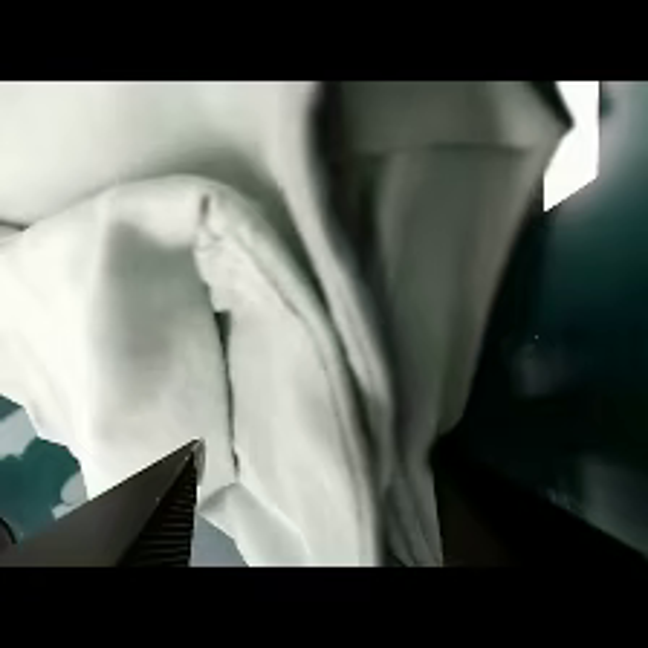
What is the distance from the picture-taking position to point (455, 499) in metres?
0.141

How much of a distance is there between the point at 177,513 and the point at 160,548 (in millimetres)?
11

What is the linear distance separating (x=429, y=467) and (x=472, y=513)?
2.5cm

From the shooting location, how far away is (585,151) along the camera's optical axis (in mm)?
128

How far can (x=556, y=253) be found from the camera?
0.459ft

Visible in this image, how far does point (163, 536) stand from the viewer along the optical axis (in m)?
0.137

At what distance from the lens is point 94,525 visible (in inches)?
4.68

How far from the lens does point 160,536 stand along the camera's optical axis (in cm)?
13.5

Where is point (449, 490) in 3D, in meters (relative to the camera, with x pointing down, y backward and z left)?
(0.029, -0.145, -0.037)

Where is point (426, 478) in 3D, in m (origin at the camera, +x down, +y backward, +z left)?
(0.028, -0.157, -0.034)

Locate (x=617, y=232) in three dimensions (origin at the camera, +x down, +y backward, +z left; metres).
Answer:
(-0.025, -0.131, -0.066)

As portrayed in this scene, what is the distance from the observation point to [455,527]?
144 millimetres

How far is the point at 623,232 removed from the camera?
130 mm

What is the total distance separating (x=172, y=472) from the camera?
0.475 ft

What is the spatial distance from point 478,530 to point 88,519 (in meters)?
0.075
